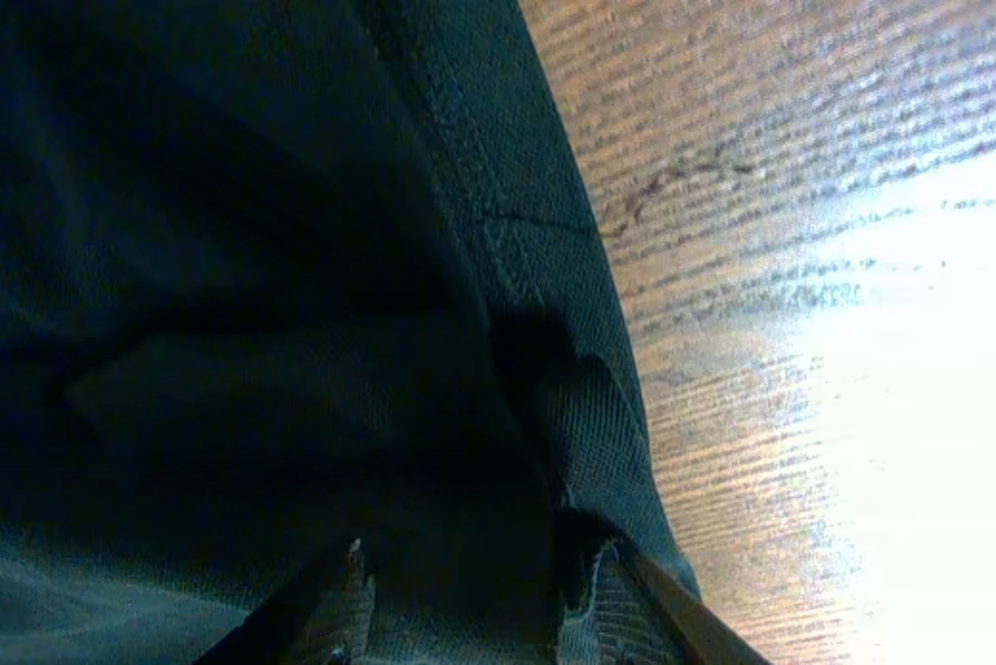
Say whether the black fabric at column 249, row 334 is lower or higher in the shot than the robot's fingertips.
In the shot, the black fabric at column 249, row 334 appears higher than the robot's fingertips.
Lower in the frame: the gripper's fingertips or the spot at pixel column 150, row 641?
In the frame, the spot at pixel column 150, row 641 appears lower than the gripper's fingertips.
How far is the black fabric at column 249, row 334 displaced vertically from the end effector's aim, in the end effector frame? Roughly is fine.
The gripper's vertical error to the black fabric, expressed in its own frame, is 2cm up.
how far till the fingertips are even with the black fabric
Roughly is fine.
Counting only the direction the gripper points, the black fabric is ahead of the jaw tips by 4cm.
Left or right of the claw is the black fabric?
To center on the black fabric, the arm must translate left.
